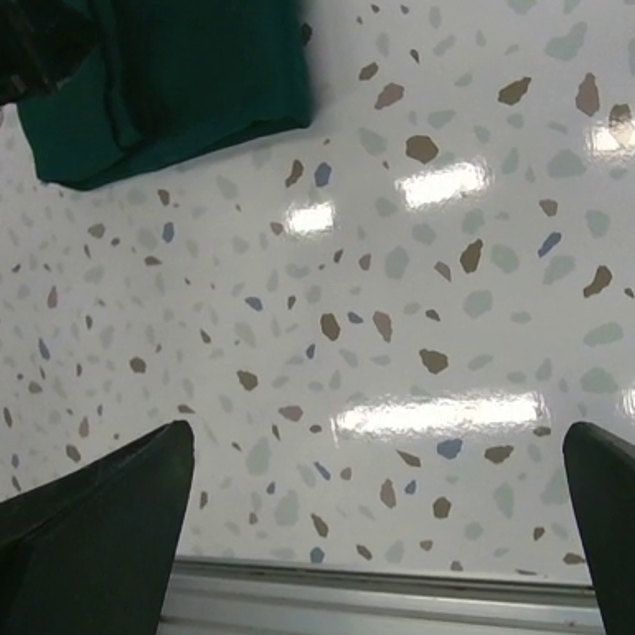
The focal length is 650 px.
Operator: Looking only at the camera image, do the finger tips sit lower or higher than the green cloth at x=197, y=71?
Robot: lower
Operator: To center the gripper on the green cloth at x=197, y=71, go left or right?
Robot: left
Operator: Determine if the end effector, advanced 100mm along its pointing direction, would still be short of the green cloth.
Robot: yes
